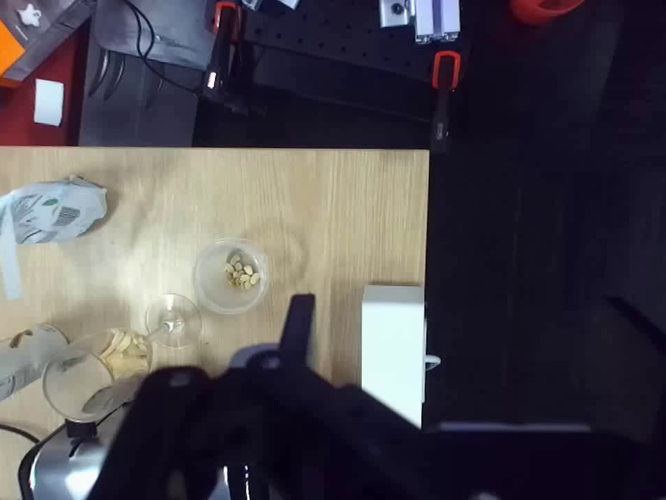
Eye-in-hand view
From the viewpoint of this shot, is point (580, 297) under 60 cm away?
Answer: no
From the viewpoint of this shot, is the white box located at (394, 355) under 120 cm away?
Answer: yes
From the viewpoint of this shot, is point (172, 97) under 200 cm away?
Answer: yes
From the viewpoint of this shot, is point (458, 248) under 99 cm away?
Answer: no
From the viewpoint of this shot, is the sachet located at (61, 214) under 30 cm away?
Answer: no
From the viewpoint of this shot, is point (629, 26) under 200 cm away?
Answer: yes
